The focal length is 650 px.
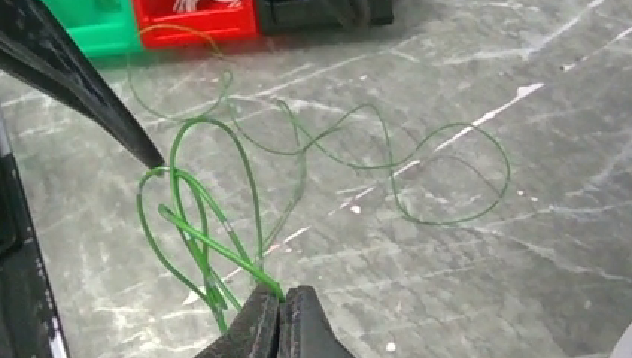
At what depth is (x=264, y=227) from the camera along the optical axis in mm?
516

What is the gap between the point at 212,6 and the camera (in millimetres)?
662

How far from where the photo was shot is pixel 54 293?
54.3cm

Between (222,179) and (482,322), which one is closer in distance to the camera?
(482,322)

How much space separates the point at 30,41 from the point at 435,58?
0.43m

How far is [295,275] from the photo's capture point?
487 mm

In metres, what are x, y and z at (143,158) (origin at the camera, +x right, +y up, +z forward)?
(-0.054, 0.006, 0.202)

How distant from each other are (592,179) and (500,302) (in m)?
0.11

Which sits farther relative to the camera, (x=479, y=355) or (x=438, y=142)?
(x=438, y=142)

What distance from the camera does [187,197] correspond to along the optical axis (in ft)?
1.82

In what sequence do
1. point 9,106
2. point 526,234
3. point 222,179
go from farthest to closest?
point 9,106 > point 222,179 > point 526,234

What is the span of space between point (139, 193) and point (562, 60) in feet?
1.22

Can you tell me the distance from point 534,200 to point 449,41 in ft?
0.56

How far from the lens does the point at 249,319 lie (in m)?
0.12

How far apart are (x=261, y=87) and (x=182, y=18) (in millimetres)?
98

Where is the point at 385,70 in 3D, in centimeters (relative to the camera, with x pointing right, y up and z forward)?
(5.9, 9.2, 56.3)

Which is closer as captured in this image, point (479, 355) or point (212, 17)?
point (479, 355)

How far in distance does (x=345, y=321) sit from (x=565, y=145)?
0.21 metres

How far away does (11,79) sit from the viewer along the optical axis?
2.325 feet

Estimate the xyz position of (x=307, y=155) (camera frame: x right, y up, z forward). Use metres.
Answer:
(-0.007, 0.018, 0.541)

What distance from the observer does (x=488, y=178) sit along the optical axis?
1.584 feet

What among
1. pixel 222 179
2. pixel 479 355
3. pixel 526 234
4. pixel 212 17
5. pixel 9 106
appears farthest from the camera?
pixel 9 106

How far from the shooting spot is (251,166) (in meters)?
0.55
